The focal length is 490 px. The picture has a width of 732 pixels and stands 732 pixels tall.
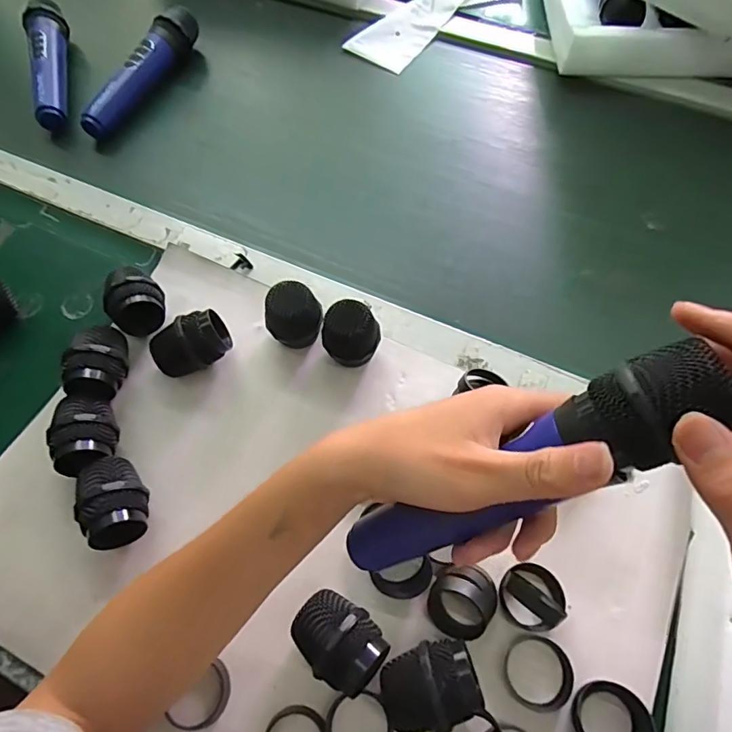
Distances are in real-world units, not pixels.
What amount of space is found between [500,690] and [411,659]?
70 millimetres

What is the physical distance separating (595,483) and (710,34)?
0.62m

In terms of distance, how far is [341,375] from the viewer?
434 millimetres

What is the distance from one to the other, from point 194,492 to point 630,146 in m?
0.60

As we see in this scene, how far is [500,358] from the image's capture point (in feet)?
1.44

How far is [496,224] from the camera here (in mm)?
533

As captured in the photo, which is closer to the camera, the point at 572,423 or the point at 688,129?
the point at 572,423

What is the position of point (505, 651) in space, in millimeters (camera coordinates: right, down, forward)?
(97, 198, 343)

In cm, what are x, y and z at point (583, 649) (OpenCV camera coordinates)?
(14.9, 19.5, 34.0)

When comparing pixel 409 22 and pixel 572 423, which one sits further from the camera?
pixel 409 22

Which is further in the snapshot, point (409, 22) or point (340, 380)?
point (409, 22)

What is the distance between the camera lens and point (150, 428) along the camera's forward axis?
420 mm

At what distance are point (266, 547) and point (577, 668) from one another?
0.769 ft

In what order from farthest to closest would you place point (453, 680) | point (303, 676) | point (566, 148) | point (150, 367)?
1. point (566, 148)
2. point (150, 367)
3. point (303, 676)
4. point (453, 680)

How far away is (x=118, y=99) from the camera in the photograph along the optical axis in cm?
56.7

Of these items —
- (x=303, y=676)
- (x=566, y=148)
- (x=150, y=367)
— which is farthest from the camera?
(x=566, y=148)

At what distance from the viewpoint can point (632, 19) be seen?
1.939 feet

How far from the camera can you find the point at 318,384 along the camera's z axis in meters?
0.43

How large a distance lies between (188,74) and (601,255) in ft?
1.78

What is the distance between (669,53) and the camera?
571mm

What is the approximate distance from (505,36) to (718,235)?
38.3 cm

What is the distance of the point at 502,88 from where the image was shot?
2.030 feet

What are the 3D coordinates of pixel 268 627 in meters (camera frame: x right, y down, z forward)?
(-0.070, 0.186, 0.352)
